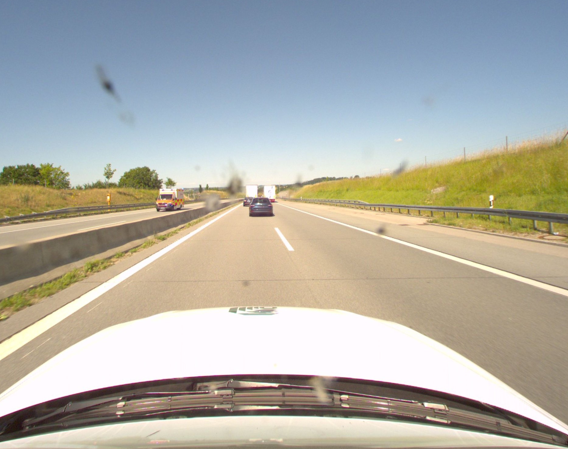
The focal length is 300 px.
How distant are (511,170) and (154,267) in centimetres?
2096

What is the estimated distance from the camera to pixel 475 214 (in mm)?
15903

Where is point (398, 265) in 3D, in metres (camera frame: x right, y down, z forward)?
(2.38, 0.82, 6.81)

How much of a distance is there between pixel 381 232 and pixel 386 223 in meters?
3.99

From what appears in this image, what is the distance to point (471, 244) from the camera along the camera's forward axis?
969 cm

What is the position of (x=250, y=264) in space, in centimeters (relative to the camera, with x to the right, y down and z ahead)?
(-80, 86, 665)

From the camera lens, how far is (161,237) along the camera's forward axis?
403 inches

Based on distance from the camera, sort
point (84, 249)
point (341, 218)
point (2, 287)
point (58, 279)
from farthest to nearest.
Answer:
point (341, 218) → point (84, 249) → point (58, 279) → point (2, 287)

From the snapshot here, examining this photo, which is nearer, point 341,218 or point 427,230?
point 427,230

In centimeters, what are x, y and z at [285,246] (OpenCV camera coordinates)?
(-2, 63, 902)

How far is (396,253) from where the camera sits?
809cm

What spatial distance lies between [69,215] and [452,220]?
108 ft

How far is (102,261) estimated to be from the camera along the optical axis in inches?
257

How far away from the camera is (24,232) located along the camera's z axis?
14259 mm

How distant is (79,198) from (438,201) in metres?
39.5

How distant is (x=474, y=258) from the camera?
7588mm

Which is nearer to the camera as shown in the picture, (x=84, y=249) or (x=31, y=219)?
(x=84, y=249)

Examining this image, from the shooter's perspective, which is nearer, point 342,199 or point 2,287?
point 2,287

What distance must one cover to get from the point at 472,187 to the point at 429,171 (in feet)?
28.5

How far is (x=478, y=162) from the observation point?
2252 centimetres

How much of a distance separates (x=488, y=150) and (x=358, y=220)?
13.2m

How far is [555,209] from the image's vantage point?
1241 cm

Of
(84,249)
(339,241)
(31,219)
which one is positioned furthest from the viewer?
(31,219)
